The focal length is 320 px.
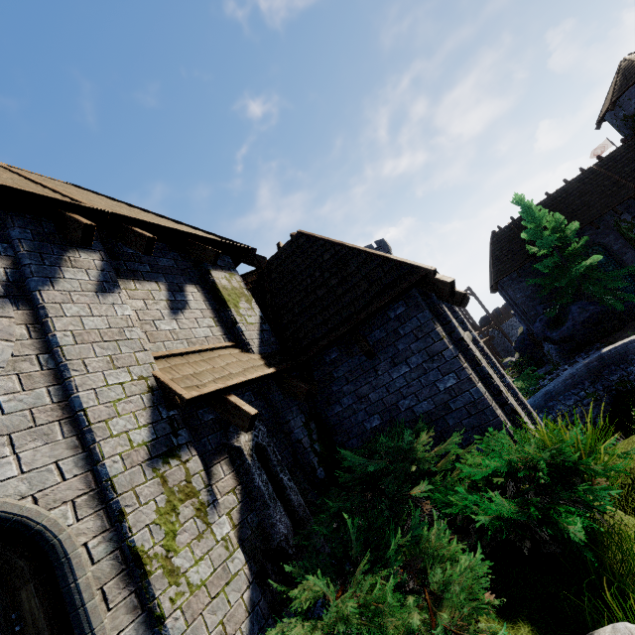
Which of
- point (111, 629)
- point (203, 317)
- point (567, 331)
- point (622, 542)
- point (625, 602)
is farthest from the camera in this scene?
point (567, 331)

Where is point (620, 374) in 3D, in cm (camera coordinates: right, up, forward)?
(1280, -241, 1341)

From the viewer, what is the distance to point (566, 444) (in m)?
3.45

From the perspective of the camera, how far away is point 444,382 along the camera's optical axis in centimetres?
544

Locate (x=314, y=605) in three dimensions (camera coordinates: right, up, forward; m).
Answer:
(-0.03, -2.73, 3.01)

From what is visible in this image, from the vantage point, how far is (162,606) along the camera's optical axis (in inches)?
110

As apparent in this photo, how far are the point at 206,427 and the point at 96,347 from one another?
1731 mm

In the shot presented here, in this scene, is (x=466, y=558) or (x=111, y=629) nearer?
(x=111, y=629)

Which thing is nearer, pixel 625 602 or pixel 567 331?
pixel 625 602

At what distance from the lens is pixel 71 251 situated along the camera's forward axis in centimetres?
418

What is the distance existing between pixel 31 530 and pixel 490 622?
3832mm

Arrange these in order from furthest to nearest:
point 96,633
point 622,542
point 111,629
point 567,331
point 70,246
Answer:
point 567,331
point 70,246
point 622,542
point 111,629
point 96,633

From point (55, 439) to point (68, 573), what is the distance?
1130mm

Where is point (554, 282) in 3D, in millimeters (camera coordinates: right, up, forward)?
(14371, 2139, 19281)

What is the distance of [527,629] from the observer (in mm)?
2619

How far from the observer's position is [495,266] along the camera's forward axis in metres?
23.4

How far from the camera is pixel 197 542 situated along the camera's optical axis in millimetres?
3301

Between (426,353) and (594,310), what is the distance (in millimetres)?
18481

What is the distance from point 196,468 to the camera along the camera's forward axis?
3.75 m

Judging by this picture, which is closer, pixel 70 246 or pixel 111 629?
pixel 111 629

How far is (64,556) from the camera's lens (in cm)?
251

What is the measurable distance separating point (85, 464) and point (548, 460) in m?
4.82

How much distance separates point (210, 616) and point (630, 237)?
90.8 ft
